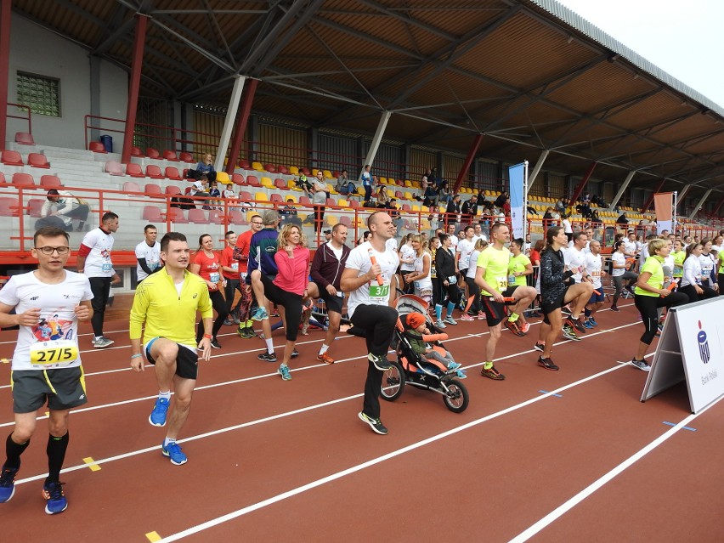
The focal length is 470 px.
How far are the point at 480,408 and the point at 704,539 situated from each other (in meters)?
2.36

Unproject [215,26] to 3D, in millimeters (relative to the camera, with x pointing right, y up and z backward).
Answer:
(-4868, 8128, -15648)

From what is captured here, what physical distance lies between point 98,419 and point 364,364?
3.40 metres

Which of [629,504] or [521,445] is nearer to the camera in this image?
[629,504]

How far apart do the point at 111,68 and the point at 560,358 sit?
19552mm

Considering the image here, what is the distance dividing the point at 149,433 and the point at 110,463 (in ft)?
1.88

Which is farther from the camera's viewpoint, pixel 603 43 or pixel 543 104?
pixel 543 104

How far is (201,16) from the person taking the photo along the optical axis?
598 inches

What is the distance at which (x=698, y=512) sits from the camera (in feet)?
10.7

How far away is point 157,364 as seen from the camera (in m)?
3.67

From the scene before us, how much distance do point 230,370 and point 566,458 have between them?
4277 millimetres

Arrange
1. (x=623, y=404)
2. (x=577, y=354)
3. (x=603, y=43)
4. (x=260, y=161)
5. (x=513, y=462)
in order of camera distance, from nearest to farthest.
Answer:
(x=513, y=462) → (x=623, y=404) → (x=577, y=354) → (x=603, y=43) → (x=260, y=161)

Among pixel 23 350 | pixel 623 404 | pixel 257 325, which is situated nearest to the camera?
pixel 23 350

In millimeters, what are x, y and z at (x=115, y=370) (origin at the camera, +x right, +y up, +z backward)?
(-3329, -1334, -6375)

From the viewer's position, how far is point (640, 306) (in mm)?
6656

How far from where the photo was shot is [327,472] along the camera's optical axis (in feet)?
12.2

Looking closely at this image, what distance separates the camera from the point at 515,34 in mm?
17594

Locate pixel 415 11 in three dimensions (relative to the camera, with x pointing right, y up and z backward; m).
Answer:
(1.82, 8.77, -15.88)

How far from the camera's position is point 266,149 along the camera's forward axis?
24219 mm

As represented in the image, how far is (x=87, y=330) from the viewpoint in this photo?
8859 millimetres

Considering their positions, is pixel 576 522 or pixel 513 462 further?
pixel 513 462

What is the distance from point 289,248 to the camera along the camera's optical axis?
612 cm

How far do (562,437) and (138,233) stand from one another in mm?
9095
